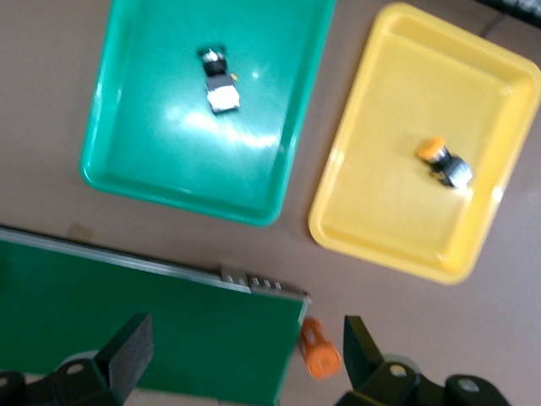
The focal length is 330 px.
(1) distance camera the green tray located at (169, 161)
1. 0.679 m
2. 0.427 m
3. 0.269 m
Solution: 2.
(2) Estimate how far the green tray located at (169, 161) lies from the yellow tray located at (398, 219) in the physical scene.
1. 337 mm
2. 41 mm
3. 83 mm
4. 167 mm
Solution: 1.
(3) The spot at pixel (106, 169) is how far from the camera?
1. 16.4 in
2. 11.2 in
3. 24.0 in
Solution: 1.
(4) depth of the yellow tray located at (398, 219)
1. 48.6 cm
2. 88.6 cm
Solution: 1.
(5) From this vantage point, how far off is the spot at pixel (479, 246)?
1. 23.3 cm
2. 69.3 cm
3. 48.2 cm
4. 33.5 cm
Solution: 3.
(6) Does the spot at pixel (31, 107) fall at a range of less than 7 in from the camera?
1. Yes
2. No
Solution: 2.
